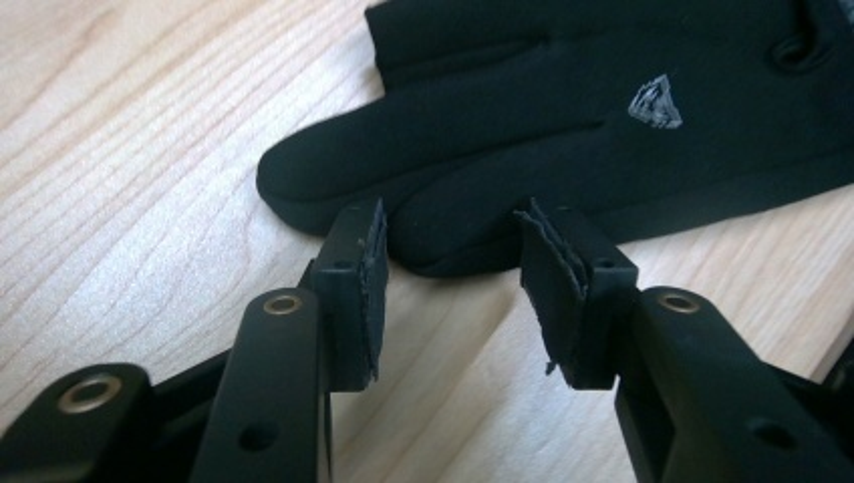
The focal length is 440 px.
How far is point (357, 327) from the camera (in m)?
0.08
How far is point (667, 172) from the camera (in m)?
0.12
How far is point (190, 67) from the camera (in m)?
0.12
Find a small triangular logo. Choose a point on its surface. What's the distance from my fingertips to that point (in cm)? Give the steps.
Where the fingertips would meet: pixel (446, 222), depth ≈ 10.8 cm
Small triangular logo: pixel (653, 103), depth ≈ 11.6 cm
Ahead = object depth − fingertip depth = 11.6 − 10.8 = 0.8 cm
Right of the fingertips ≈ 5.6 cm
Down from the fingertips ≈ -3.2 cm
Distance = √(ahead² + right² + down²) = √(0.8² + 5.6² + (-3.2)²) = 6.5 cm
